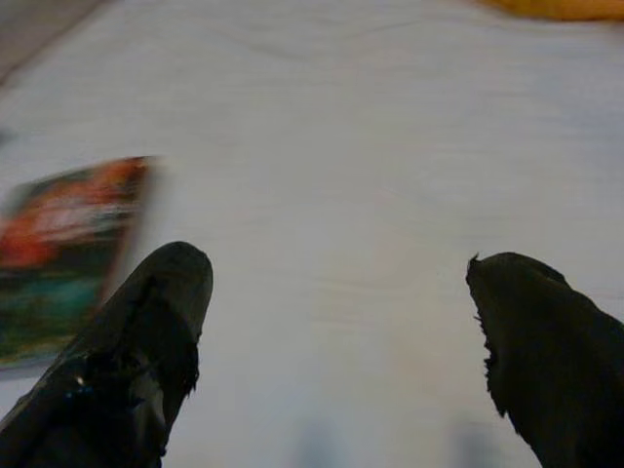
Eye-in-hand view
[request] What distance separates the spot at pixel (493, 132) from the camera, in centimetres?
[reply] 36.2cm.
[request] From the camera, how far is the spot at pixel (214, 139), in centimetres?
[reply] 43.7cm.
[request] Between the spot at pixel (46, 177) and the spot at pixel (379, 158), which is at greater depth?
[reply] The spot at pixel (46, 177).
